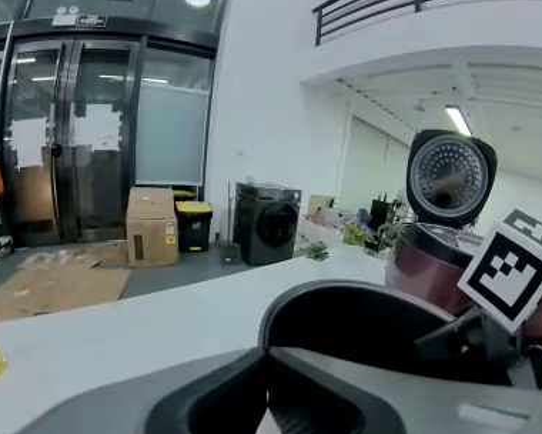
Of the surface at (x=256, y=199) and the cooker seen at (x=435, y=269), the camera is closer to the cooker seen at (x=435, y=269).
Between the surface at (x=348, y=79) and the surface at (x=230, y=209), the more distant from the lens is the surface at (x=348, y=79).
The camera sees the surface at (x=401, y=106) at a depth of 11.6 ft.
